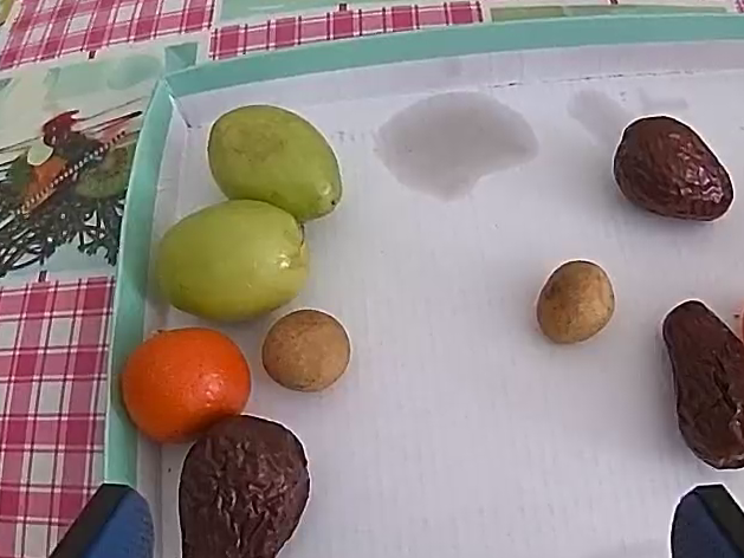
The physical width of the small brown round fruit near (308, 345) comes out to 2.7cm.
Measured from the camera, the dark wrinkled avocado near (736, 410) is 19.2cm away.
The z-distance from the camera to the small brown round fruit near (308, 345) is 22.0cm.
